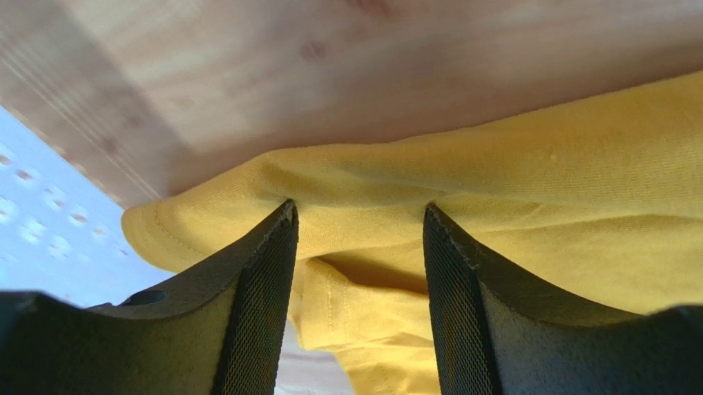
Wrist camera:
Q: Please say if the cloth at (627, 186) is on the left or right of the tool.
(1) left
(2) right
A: 2
